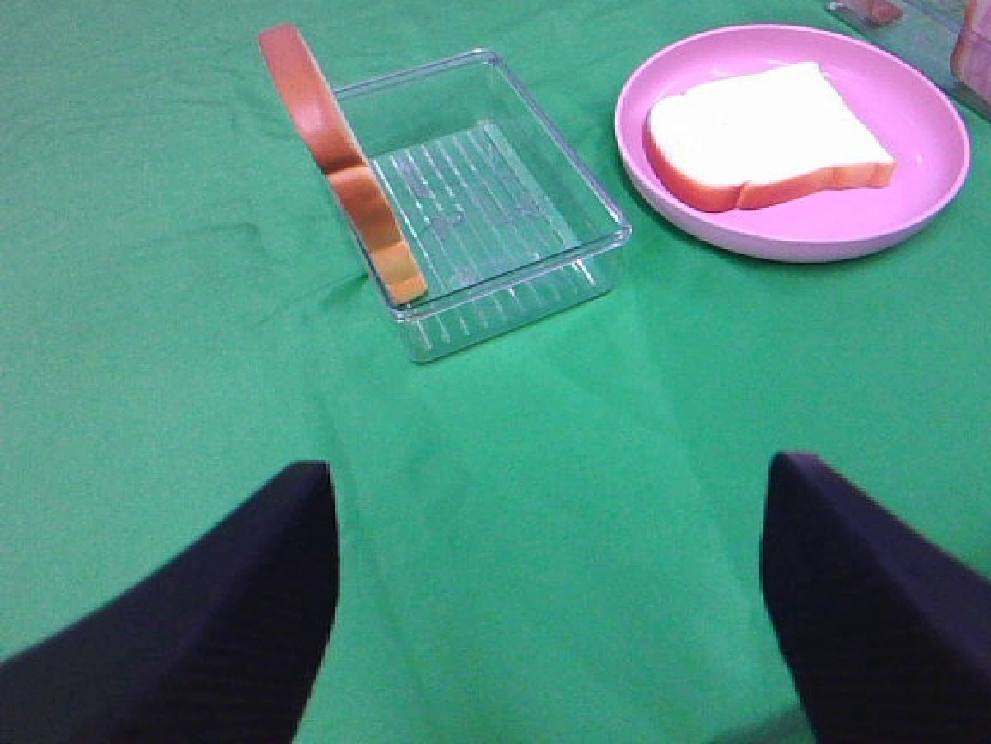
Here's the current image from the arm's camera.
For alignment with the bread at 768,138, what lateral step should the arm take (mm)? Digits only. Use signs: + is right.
+142

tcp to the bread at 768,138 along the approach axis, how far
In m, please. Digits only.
0.416

